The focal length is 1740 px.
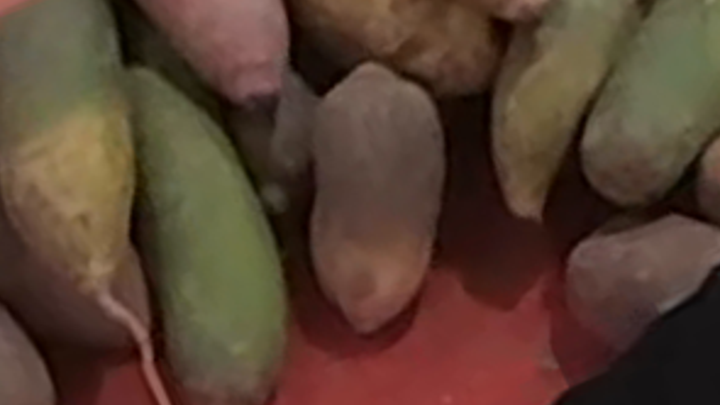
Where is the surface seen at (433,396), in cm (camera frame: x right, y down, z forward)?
(3.4, 9.0, 80.9)

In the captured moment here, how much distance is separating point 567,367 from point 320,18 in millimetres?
199

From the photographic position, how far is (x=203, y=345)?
76.3cm

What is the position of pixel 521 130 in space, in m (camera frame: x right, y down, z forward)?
(0.071, -0.032, 0.763)

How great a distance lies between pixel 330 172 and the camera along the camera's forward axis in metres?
0.782

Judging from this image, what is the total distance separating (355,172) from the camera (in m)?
0.772

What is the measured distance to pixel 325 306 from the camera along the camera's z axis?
0.815 m

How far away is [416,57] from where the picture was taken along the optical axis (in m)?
0.804

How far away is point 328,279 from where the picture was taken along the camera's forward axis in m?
0.801

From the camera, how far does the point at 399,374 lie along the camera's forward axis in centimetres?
80.9

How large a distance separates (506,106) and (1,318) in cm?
23.5

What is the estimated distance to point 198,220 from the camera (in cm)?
77.9

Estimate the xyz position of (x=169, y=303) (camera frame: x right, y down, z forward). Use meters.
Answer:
(-0.084, 0.045, 0.779)

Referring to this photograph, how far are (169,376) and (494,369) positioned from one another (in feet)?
0.503

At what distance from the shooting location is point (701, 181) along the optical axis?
759mm

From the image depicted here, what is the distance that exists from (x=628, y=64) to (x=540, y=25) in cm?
4.2
